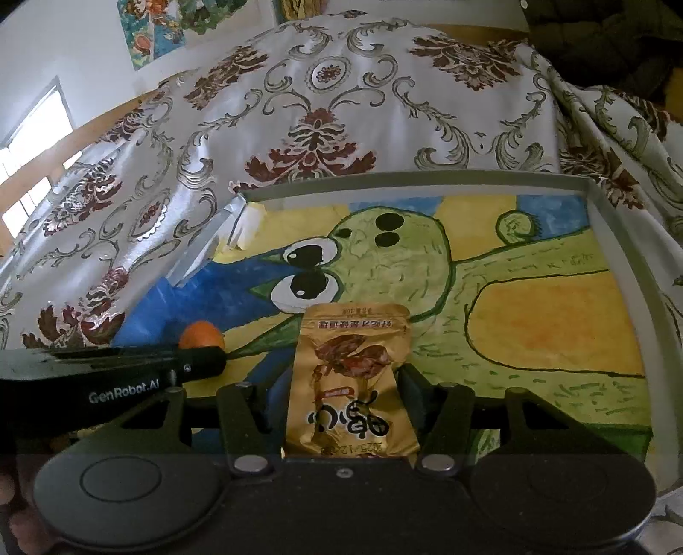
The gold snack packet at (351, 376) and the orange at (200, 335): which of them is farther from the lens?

The orange.

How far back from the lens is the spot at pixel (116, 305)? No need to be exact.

0.24 meters.

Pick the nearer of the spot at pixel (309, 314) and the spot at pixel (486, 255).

The spot at pixel (309, 314).

